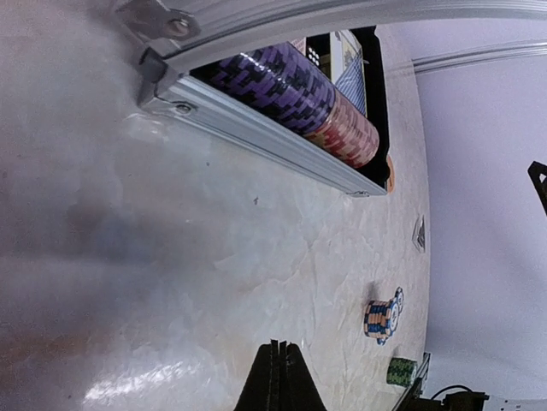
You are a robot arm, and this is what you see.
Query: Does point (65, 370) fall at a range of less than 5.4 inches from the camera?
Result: yes
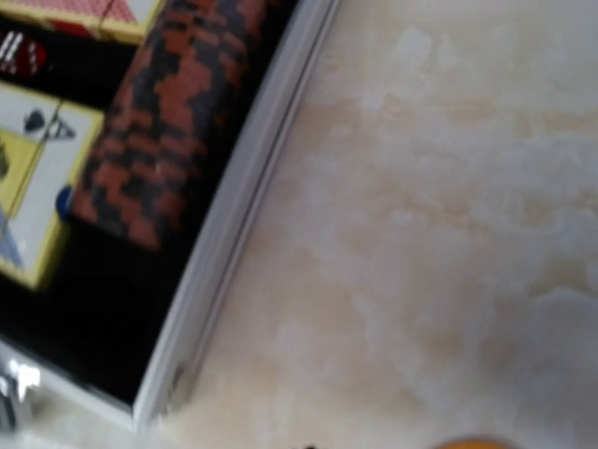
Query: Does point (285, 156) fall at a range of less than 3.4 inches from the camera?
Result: no
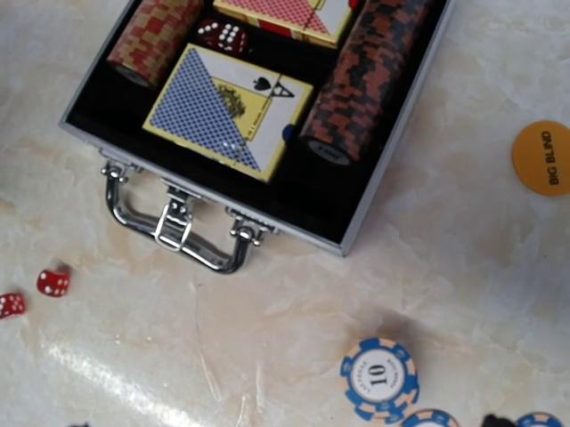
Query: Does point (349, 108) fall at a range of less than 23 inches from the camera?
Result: yes
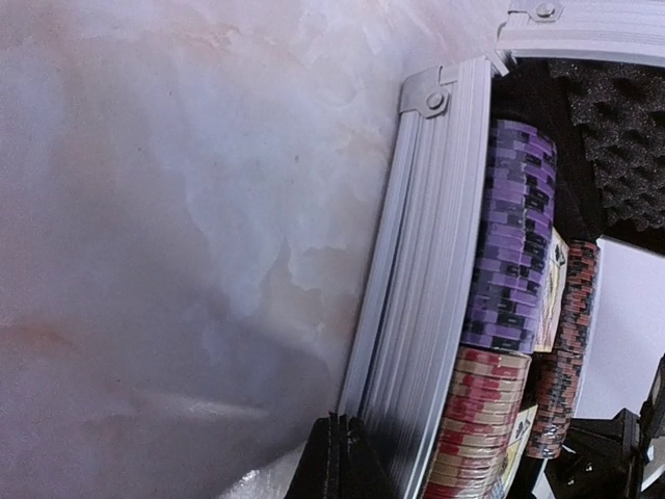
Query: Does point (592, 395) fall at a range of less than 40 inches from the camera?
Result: yes
